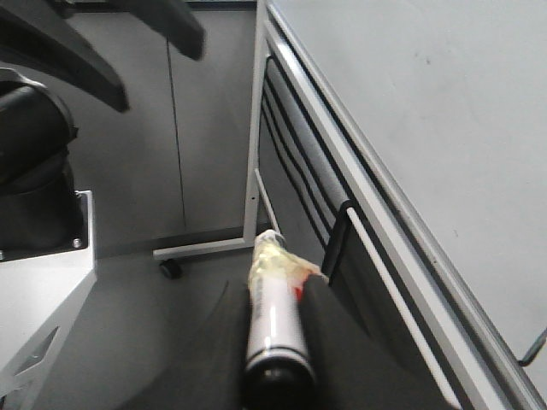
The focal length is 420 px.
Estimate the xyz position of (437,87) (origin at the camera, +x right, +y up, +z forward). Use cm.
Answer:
(13.3, 9.0, 34.8)

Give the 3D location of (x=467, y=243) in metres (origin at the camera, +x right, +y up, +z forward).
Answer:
(0.151, -0.038, 0.333)

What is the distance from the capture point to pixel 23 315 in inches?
16.10

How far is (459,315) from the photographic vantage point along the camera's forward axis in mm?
348

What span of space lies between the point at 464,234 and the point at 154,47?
2.418ft

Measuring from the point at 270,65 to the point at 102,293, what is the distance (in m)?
0.876

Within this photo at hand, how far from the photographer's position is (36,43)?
0.172 m

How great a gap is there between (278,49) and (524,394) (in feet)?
2.091

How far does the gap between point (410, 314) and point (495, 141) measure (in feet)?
0.679

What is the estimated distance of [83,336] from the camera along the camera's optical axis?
1.179 metres

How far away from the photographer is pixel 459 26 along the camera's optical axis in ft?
1.037

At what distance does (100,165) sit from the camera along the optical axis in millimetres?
1037

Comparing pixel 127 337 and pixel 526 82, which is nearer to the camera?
pixel 526 82

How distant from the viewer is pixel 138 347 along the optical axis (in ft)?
3.839

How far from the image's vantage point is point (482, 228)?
0.316 meters

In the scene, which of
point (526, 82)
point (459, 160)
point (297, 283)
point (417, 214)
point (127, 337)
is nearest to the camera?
point (297, 283)

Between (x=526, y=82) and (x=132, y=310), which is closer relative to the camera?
(x=526, y=82)

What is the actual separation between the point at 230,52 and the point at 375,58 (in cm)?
53.5

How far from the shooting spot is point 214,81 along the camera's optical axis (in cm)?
94.7

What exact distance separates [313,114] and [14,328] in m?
0.450

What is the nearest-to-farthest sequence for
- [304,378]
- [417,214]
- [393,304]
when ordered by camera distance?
[304,378]
[417,214]
[393,304]

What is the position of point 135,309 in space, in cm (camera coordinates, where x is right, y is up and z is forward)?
(-41.8, -33.6, 124.7)

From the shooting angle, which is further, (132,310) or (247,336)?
(132,310)
